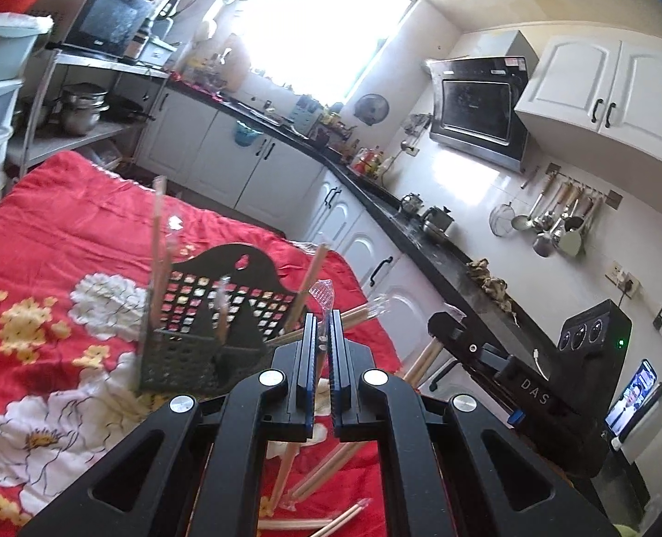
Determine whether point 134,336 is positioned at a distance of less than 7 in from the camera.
No
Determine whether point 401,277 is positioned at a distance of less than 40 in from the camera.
Yes
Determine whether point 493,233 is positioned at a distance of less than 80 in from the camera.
Yes
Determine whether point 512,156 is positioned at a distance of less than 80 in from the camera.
Yes
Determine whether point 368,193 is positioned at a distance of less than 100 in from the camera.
Yes
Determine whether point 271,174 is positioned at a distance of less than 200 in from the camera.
Yes
